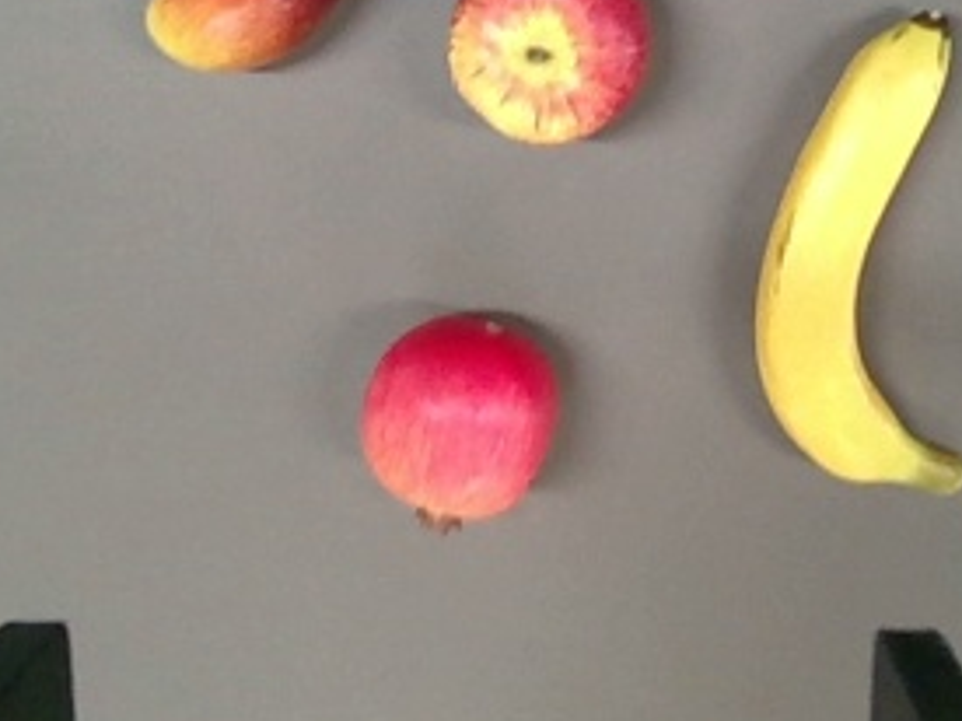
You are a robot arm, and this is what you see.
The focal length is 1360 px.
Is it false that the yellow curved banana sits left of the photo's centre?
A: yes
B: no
A

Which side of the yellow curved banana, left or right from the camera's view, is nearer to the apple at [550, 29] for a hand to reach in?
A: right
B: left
B

